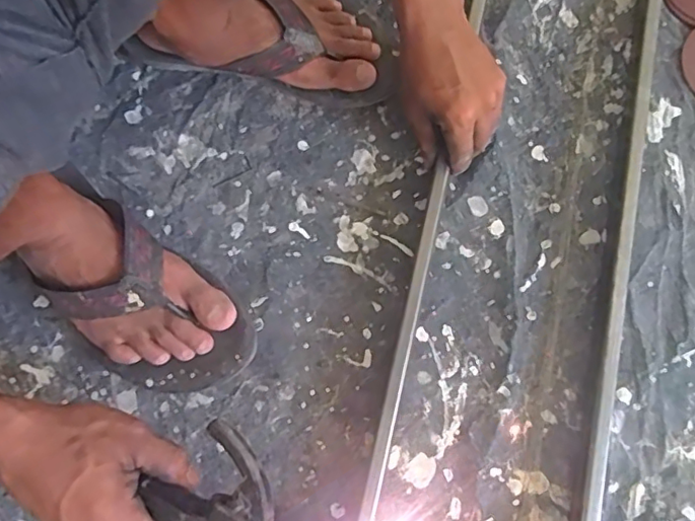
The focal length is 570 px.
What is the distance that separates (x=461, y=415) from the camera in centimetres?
48.0

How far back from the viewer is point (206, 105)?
23.07 inches

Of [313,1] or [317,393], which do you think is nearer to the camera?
[317,393]

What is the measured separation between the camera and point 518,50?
0.553 m

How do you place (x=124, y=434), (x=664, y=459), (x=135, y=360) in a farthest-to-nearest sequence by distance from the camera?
1. (x=135, y=360)
2. (x=664, y=459)
3. (x=124, y=434)

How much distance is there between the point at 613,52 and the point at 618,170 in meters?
0.128

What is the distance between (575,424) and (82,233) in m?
0.431

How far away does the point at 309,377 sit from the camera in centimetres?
50.3

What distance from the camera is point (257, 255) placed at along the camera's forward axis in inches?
21.23

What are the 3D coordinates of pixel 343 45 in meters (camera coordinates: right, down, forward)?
(-0.001, -0.210, 0.554)

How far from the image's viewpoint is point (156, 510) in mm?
392

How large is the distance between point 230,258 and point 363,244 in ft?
0.407

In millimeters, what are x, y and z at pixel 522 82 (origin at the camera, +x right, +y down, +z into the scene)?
(175, -177, 547)

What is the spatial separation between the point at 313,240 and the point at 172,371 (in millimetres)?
165

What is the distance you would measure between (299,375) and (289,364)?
13 millimetres

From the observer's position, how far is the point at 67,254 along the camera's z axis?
1.564 feet

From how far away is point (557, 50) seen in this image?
0.550m

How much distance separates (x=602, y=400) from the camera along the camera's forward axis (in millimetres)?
436

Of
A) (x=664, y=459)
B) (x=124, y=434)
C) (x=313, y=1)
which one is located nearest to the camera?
(x=124, y=434)

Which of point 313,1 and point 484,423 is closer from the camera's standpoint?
point 484,423

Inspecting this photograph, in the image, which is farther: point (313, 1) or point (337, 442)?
point (313, 1)

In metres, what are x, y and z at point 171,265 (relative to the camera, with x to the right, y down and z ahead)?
(-0.147, 0.004, 0.508)

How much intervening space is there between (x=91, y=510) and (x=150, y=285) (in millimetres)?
174
